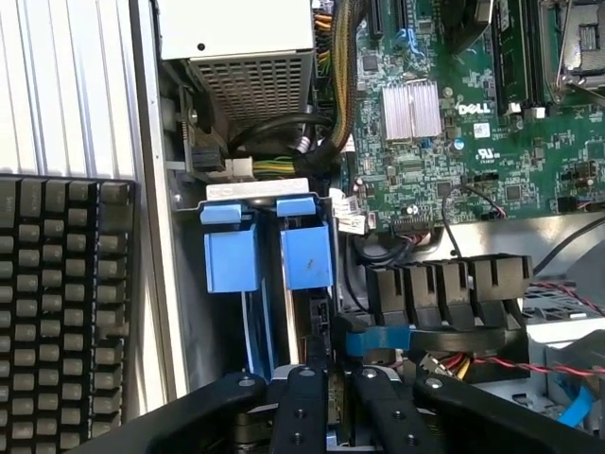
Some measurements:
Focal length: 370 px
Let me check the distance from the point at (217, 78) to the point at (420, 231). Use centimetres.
19.9 cm
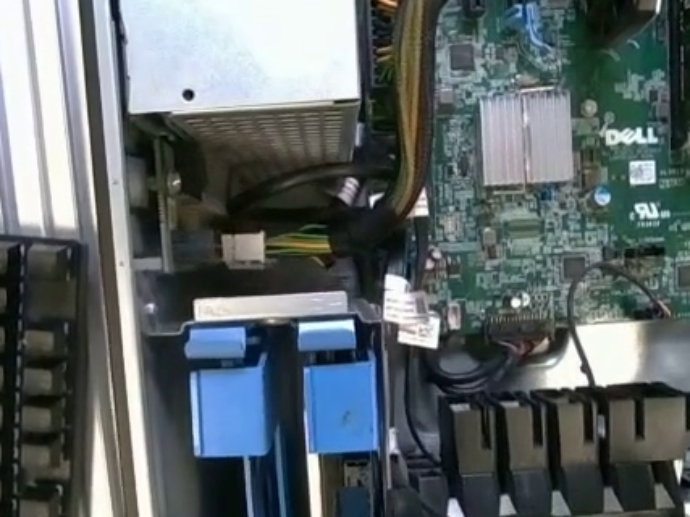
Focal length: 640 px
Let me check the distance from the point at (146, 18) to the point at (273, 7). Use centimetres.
3.4 cm
